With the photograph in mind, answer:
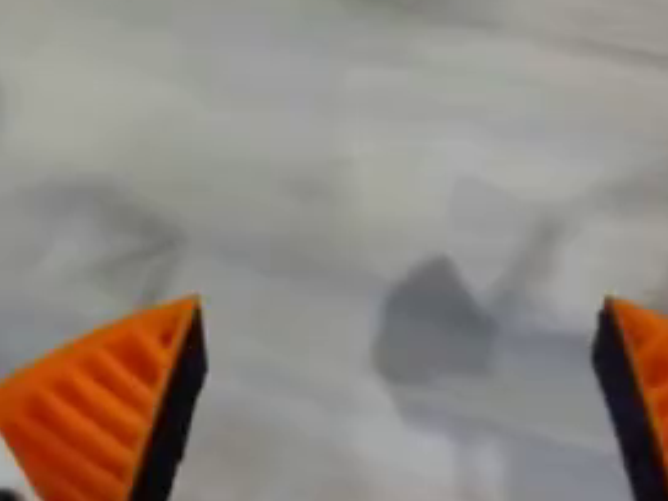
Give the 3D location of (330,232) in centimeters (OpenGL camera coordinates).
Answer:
(-0.1, 0.8, -37.5)

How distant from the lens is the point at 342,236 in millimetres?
373

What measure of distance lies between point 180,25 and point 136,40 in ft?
0.071

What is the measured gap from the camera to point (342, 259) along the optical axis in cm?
37.4

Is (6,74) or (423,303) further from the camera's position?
(6,74)

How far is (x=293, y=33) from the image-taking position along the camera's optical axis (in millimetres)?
376

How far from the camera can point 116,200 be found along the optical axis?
0.403 meters

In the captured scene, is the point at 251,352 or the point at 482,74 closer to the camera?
the point at 482,74

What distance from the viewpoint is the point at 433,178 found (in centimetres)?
36.1

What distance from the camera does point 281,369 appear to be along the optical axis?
0.384m

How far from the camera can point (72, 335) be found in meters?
0.412

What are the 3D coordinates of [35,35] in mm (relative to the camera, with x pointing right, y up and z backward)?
(-132, 95, -411)

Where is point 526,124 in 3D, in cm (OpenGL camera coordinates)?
(7.5, 4.9, -35.0)

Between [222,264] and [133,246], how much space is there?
0.139 feet

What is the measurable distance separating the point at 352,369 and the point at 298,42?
0.137m

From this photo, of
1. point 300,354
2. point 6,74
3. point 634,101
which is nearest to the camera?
point 634,101

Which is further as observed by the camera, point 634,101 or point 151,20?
point 151,20

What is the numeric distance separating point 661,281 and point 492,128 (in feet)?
0.289

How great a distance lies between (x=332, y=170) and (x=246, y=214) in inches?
1.67

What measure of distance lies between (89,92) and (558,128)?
20.4cm

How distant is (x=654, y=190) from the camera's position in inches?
13.26

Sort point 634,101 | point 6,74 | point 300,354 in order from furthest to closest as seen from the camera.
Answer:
1. point 6,74
2. point 300,354
3. point 634,101

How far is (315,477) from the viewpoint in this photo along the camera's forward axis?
382 mm
